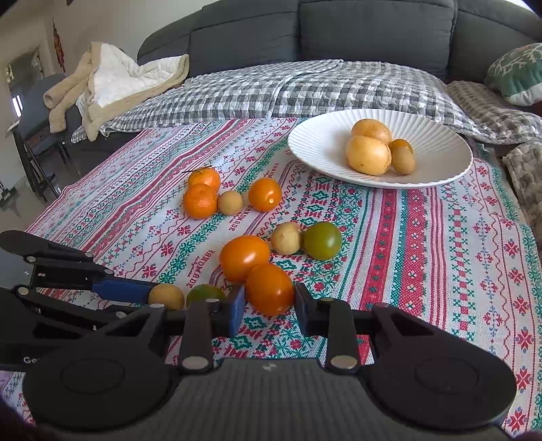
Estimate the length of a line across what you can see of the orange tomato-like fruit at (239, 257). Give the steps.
Actual size ≈ 3.7 cm
Endpoints: (223, 272), (261, 239)
Apparent size = √((261 - 223)² + (272 - 239)²) = 50 px
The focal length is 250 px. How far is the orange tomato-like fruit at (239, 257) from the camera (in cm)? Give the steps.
Depth = focal length · actual size / apparent size = 250 · 3.7 / 50 = 18.5 cm
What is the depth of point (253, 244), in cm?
18.1
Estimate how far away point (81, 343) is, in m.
0.051
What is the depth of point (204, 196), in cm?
24.4
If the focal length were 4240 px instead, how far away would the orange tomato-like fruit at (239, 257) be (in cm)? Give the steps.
Depth = focal length · actual size / apparent size = 4240 · 3.7 / 50 = 313.8 cm
